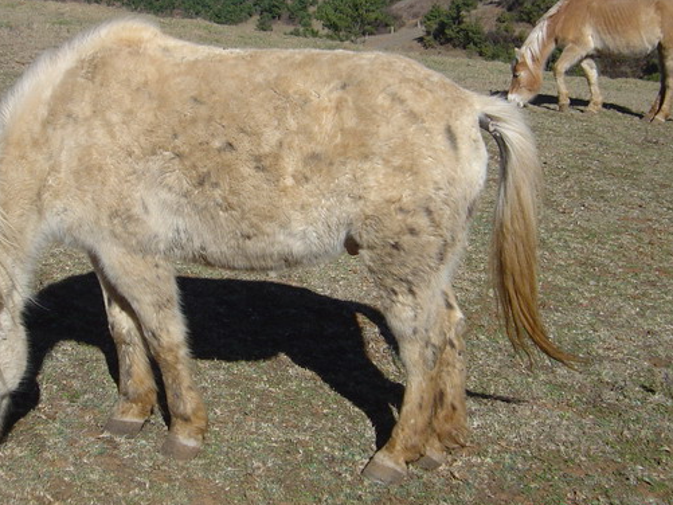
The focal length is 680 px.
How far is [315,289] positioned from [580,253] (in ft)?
9.26

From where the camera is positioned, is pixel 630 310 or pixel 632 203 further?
pixel 632 203

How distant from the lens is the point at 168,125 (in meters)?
3.53

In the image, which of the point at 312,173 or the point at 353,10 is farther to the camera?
the point at 353,10

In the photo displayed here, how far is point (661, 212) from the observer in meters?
8.28

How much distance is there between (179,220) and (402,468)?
5.99ft

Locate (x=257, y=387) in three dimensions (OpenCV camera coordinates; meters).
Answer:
(-0.53, 0.90, 4.59)

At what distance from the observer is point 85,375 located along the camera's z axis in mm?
4512

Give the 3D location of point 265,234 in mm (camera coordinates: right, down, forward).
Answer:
(-379, -97, 3595)

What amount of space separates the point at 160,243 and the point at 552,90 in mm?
14119

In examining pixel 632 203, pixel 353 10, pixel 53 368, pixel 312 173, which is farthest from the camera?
pixel 353 10

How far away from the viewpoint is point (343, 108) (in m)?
3.50

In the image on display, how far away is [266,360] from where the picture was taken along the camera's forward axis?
4.95 metres

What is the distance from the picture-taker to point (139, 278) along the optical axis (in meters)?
3.62

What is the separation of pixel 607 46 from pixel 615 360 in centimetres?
947

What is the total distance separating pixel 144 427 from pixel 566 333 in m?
3.34

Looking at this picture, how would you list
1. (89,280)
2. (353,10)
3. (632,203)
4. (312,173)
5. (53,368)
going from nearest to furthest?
(312,173)
(53,368)
(89,280)
(632,203)
(353,10)

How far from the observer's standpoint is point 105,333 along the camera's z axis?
5.06 meters

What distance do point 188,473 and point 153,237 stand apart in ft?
4.27

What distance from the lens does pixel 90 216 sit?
11.6ft

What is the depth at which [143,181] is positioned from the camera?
3524 millimetres

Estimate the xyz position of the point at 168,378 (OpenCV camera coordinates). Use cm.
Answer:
(-96, 72, 388)

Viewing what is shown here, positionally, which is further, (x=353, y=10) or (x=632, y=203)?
(x=353, y=10)
